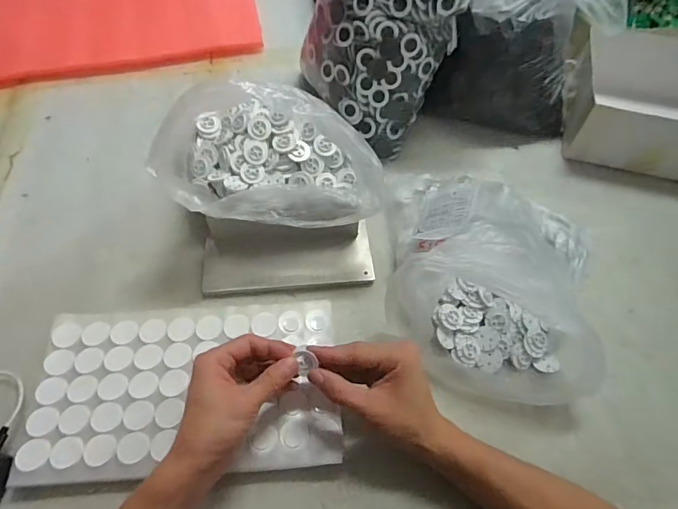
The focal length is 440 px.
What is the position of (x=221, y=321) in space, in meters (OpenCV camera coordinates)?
(-0.124, 0.072, 0.458)

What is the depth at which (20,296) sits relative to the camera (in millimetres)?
483

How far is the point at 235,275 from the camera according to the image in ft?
1.69

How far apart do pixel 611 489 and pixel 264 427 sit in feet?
1.08

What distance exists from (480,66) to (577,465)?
0.50m

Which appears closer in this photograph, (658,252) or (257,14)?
(658,252)

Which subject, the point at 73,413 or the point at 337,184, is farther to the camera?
the point at 337,184

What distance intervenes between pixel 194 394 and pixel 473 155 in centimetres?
49.8

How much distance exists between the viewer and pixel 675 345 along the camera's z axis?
1.564 feet

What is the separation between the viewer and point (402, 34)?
0.54 m

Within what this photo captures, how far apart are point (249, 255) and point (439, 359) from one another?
255mm

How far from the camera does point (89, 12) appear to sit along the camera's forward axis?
79.3 cm

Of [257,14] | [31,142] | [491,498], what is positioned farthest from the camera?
[257,14]

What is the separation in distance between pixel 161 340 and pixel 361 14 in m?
0.44

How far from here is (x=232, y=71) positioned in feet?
2.47

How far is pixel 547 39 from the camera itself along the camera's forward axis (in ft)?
1.89

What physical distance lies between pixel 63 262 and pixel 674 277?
760 mm

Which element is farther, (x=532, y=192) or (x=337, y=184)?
(x=532, y=192)

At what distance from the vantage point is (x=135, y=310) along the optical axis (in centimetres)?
46.9

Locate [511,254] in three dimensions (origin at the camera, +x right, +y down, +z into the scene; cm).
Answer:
(15.6, 0.1, 39.3)

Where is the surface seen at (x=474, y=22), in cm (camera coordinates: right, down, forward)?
(17.7, -30.2, 58.0)

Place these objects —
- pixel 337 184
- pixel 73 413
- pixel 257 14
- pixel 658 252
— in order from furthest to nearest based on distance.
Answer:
pixel 257 14, pixel 658 252, pixel 337 184, pixel 73 413

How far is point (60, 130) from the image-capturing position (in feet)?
2.13
